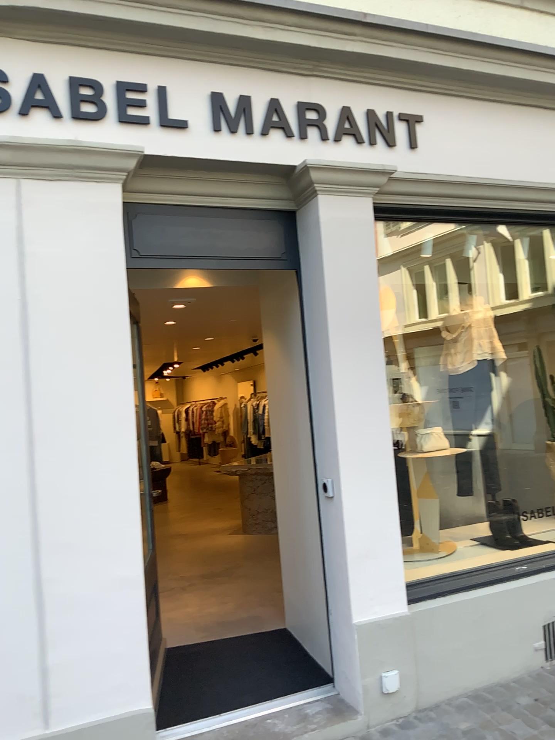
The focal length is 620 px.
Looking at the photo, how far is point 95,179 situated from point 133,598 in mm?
1753

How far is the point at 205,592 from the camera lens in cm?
476

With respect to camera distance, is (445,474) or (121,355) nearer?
(121,355)

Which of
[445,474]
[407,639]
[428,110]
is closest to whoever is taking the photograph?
[407,639]

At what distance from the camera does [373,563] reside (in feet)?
9.72

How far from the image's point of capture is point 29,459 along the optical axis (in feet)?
7.97

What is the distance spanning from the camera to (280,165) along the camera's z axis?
9.61 ft

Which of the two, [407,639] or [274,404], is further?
[274,404]

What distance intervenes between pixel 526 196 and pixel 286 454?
2.02 metres

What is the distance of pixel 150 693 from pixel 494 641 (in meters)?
1.77

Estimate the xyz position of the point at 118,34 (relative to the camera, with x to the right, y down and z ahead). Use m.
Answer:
(-0.69, -1.43, 2.64)

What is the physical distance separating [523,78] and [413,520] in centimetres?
261

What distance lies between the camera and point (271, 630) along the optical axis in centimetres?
390

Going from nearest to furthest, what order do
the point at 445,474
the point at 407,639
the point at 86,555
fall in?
the point at 86,555, the point at 407,639, the point at 445,474

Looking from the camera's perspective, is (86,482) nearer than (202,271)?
Yes

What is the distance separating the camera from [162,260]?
297 cm

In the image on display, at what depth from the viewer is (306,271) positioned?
3.19 meters

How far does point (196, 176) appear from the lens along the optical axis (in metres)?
2.94

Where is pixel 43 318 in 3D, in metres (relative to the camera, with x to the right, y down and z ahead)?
(-0.95, -0.20, 2.49)

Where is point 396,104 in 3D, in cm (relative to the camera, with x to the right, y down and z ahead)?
(61, -138, 322)

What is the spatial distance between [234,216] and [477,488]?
2894 millimetres

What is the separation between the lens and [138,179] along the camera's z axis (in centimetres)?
285

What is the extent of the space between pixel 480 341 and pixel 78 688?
9.73 feet
